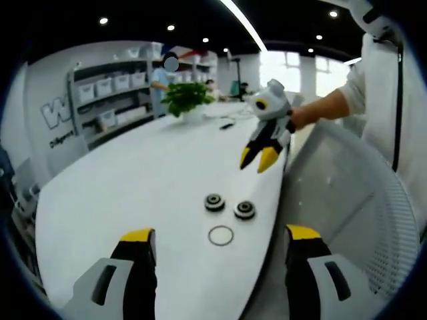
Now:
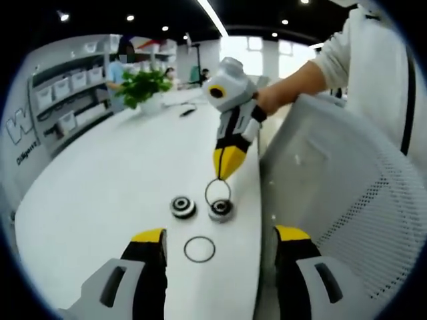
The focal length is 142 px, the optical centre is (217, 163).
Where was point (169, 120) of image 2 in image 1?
[209, 131]
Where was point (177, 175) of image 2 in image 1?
[212, 178]
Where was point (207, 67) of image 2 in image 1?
[246, 81]
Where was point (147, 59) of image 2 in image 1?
[188, 68]
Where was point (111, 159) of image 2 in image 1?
[154, 158]
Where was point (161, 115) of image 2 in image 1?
[202, 125]
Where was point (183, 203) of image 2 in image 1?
[215, 198]
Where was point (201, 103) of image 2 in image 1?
[241, 118]
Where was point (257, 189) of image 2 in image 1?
[277, 197]
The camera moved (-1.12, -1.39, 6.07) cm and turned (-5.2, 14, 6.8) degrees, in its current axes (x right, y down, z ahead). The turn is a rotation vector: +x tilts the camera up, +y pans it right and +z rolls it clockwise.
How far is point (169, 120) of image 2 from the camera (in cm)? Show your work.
Same point in image 1: (209, 131)
Lens distortion: small
Without the rotation = (209, 131) rotated by (5.2, -14, -6.8) degrees = (167, 119)
Parallax in x = 167 − 169 = -2 px, too small to triangulate
Estimated depth ≈ 62.9 cm
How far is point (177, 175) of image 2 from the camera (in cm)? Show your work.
Same point in image 1: (212, 178)
Lens distortion: small
Without the rotation = (212, 178) rotated by (5.2, -14, -6.8) degrees = (178, 168)
Parallax in y = 168 − 175 = -7 px, too small to triangulate
Estimated depth ≈ 30.6 cm
